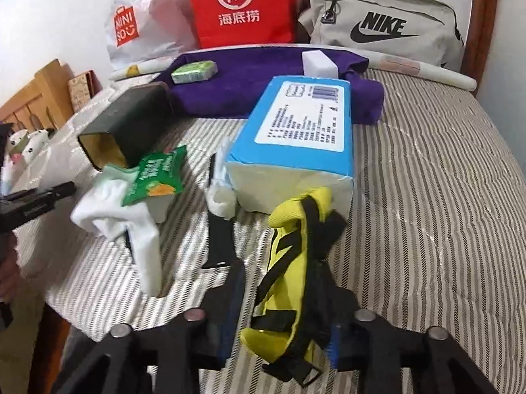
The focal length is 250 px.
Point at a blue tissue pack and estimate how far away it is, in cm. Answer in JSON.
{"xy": [293, 146], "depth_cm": 17.1}
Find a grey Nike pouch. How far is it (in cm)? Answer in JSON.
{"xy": [345, 13], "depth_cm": 37.9}
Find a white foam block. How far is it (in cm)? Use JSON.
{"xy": [318, 66], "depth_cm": 28.2}
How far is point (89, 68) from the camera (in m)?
0.65
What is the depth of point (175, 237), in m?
0.20
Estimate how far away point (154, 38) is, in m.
0.43
